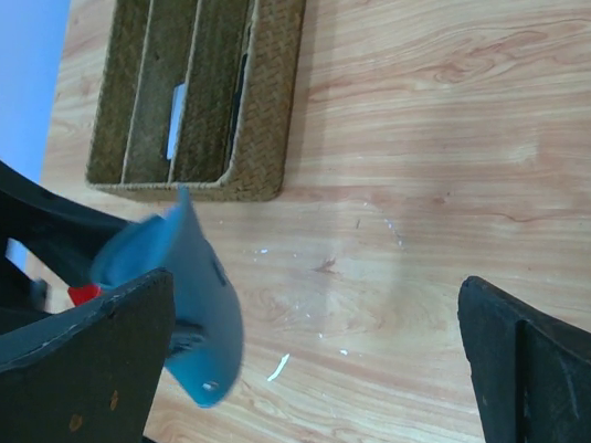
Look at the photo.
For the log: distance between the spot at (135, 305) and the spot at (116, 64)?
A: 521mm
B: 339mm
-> A
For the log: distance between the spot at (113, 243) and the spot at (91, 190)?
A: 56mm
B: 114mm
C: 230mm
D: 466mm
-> D
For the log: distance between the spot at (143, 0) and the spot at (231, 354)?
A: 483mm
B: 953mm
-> A
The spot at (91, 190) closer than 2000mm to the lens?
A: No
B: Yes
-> B
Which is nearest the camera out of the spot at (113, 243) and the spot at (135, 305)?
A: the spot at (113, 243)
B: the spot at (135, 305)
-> B
